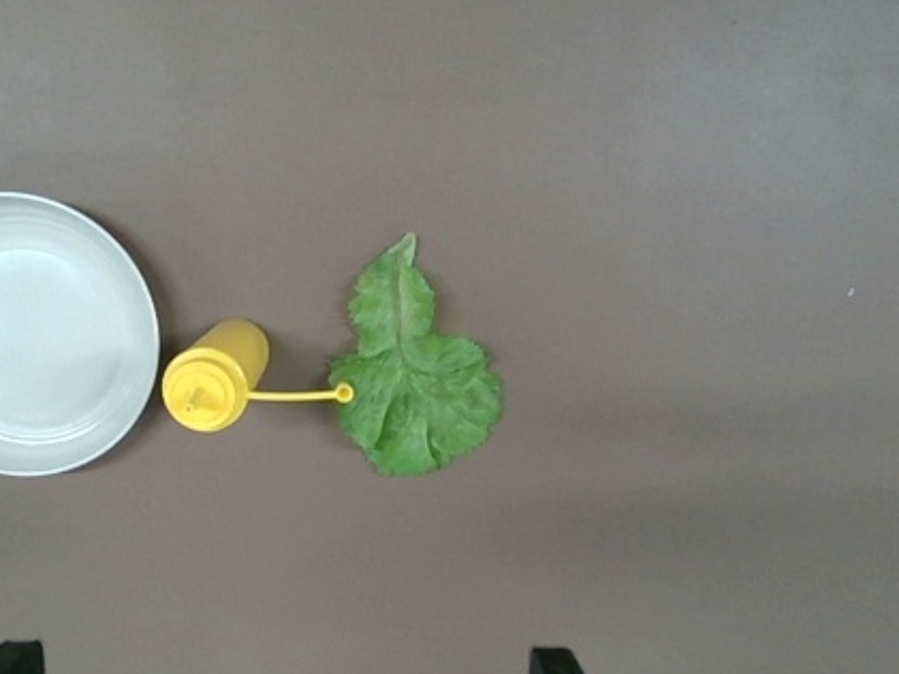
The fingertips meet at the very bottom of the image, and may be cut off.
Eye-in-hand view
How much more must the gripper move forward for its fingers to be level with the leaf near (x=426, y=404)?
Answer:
0.428 m.
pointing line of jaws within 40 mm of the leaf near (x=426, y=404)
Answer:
No.
